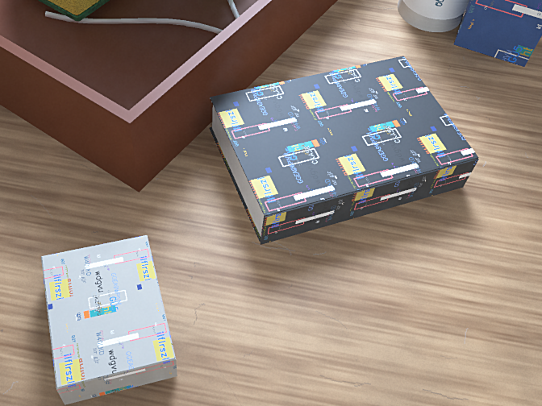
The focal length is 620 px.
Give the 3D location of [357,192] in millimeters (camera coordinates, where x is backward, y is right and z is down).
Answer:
(-438, 61, -8)

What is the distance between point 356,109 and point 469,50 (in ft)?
0.588

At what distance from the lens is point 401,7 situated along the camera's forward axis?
61.2 cm

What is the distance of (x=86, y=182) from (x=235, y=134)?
11.7 cm

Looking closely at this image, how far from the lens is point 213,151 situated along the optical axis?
492 mm

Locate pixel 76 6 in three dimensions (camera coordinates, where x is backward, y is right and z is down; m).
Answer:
(-0.542, -0.171, -0.173)

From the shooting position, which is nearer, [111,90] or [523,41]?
[111,90]

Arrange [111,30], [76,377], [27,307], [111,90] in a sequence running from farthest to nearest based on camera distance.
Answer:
[111,30] > [111,90] > [27,307] > [76,377]

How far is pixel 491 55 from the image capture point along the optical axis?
590 millimetres

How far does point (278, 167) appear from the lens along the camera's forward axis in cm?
44.3

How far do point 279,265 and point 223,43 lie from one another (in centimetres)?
16.7

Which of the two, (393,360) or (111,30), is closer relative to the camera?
(393,360)

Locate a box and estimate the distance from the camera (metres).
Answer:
(106,320), 0.370 metres

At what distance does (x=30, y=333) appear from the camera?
15.38 inches

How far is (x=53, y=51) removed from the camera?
0.537 meters

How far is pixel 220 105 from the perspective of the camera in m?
0.473

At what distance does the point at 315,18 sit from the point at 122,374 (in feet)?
1.265

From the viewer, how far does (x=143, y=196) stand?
0.460 m

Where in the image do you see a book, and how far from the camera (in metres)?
[337, 147], 0.460 metres
